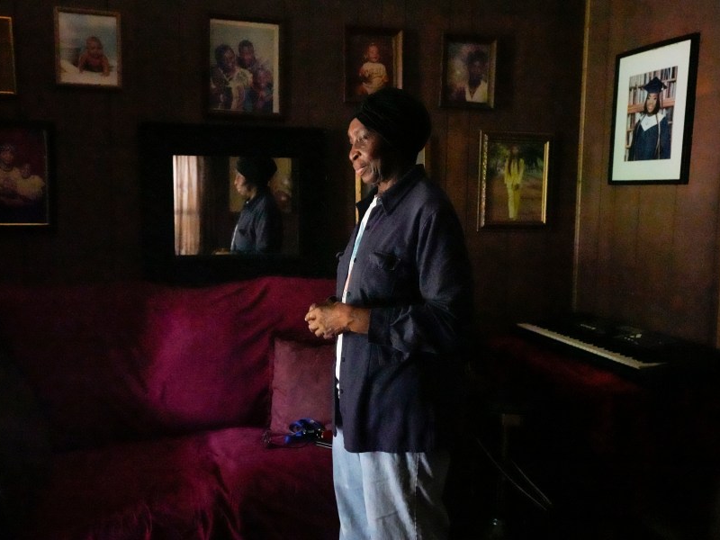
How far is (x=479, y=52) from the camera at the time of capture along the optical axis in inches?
110

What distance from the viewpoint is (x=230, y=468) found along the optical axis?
194 cm

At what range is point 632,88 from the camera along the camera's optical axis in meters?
2.65

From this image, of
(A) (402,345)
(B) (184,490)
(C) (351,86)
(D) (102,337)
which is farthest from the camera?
(C) (351,86)

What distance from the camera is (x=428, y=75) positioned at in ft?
9.04

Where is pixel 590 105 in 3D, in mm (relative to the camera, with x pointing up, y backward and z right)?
(733, -2923, 1031)

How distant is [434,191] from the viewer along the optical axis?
146 cm

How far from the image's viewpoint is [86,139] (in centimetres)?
239

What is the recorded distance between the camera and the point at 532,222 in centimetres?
295

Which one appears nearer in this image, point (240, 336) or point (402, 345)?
point (402, 345)

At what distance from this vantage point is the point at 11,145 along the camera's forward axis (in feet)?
7.50

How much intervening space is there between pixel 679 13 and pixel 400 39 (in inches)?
41.3

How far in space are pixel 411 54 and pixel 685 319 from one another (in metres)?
1.50

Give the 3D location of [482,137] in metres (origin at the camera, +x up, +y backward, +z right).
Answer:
(0.57, -2.83, 0.53)

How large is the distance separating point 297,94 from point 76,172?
89 centimetres

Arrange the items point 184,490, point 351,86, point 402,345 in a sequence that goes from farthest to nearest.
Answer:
point 351,86 > point 184,490 > point 402,345

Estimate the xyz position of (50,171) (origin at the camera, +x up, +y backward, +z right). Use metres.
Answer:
(0.35, -2.34, -1.11)

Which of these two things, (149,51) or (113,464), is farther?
(149,51)

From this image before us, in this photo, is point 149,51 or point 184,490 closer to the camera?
point 184,490

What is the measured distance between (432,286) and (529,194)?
1707 mm

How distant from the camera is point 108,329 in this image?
2.24m

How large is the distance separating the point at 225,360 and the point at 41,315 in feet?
2.05

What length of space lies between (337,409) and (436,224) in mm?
519
